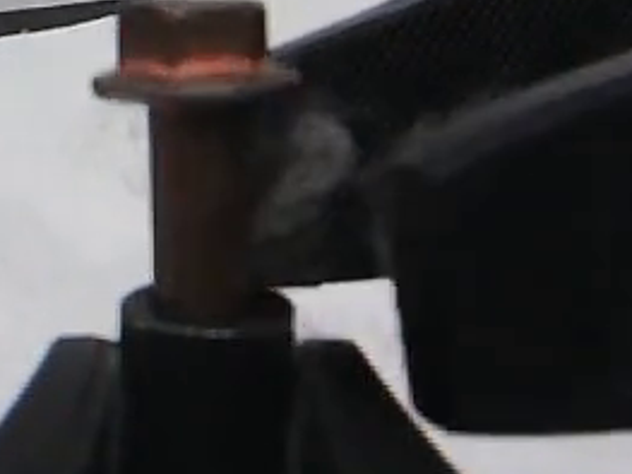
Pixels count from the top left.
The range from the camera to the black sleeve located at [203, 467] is 0.11 meters.
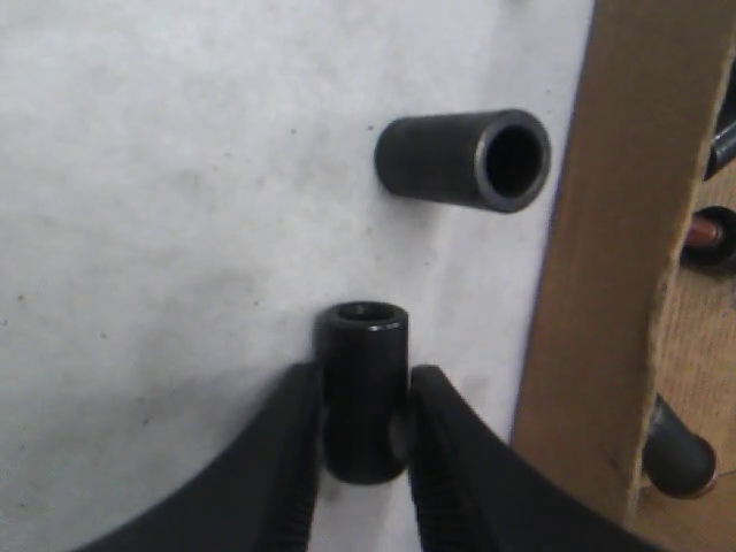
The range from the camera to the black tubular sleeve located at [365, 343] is 0.11 meters.
